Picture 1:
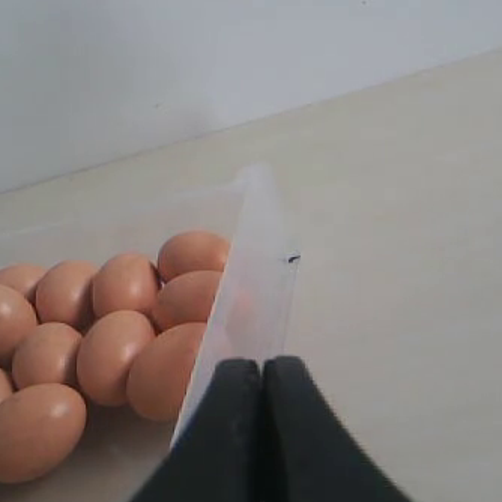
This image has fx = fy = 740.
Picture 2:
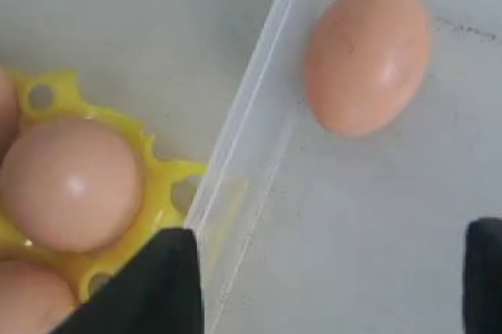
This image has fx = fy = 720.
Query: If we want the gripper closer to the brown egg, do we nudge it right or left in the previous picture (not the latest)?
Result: left
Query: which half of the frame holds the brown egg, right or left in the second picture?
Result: right
